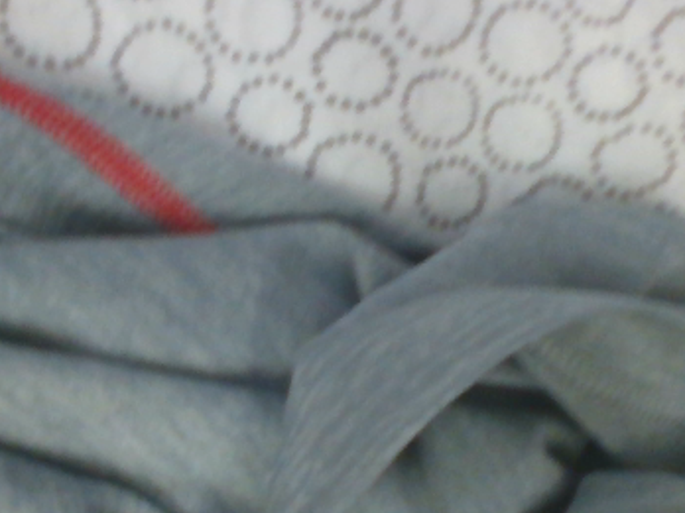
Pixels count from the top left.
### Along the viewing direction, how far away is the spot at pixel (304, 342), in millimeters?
196 millimeters

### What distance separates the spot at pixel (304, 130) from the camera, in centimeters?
20.6 centimeters

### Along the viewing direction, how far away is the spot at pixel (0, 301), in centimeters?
18.5 centimeters

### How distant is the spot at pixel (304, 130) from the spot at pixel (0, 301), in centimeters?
5.9 centimeters

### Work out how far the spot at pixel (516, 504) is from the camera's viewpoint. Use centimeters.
18.5 centimeters

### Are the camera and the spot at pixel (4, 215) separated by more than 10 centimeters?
yes

